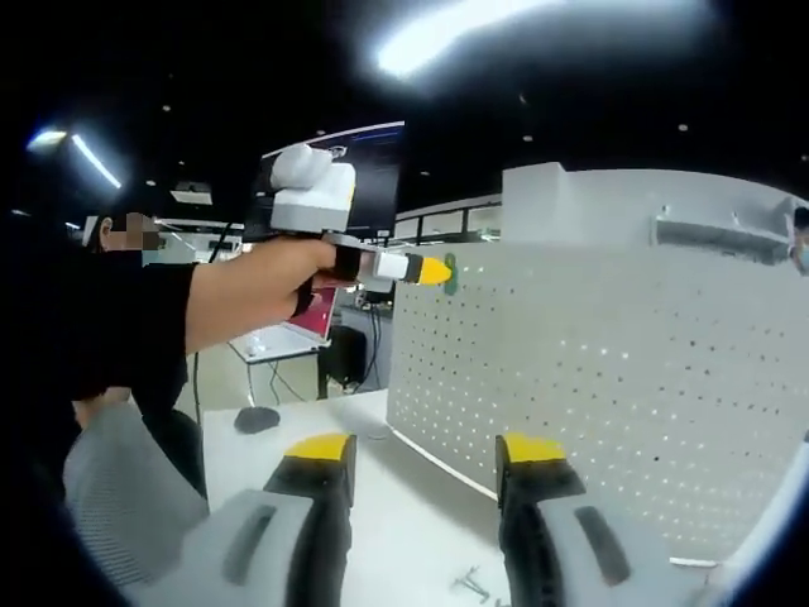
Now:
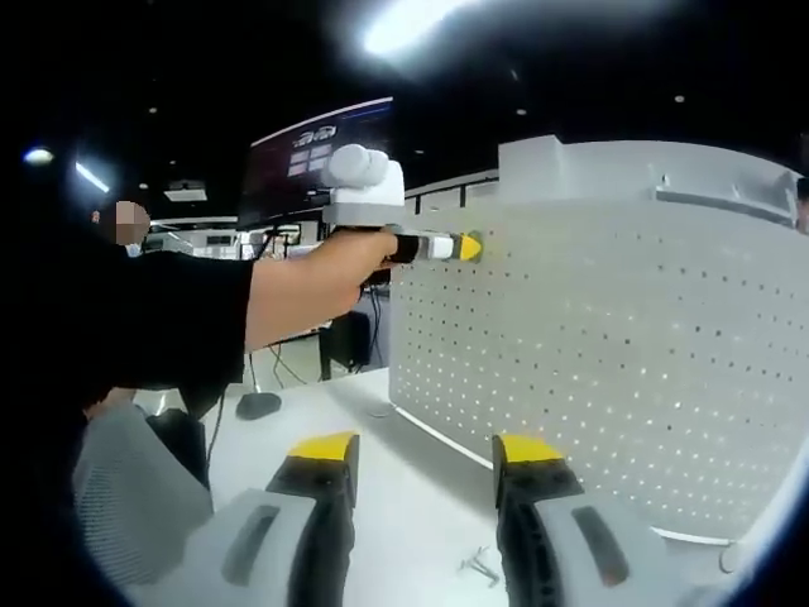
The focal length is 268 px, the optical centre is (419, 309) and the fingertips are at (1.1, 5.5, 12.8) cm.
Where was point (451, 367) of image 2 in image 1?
[450, 395]
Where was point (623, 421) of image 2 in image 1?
[614, 452]
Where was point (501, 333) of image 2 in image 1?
[500, 366]
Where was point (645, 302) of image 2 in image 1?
[637, 342]
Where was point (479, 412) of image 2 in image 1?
[475, 440]
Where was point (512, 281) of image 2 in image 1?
[506, 311]
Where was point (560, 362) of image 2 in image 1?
[554, 396]
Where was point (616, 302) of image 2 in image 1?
[609, 341]
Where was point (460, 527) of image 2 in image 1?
[453, 548]
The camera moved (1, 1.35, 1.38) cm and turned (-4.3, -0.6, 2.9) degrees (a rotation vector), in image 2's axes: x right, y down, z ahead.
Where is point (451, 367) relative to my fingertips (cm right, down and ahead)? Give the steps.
In image 1: (450, 395)
Lens distortion: small
Corrected for the turn = (450, 395) rotated by (4.3, 0.6, -2.9) degrees = (456, 372)
Shift in x = 456 - 451 = 5 px, too small to triangulate
Depth by eye ≈ 39.2 cm
Right of the camera ≈ 4.8 cm
Down from the camera ≈ 8.6 cm
From the fingertips = (right, down, depth) - fingertips = (4.8, 8.6, 39.2) - (1.1, 5.5, 12.8) = (3.7, 3.1, 26.4) cm
Between the fingers? no
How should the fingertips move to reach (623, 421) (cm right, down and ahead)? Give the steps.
In image 1: (614, 452)
Lens distortion: too large to triangulate
Depth by eye ≈ 20.4 cm
Right of the camera ≈ 21.7 cm
Down from the camera ≈ 11.9 cm
From the fingertips = (right, down, depth) - fingertips = (21.7, 11.9, 20.4) - (1.1, 5.5, 12.8) = (20.6, 6.4, 7.6) cm
Between the fingers? no
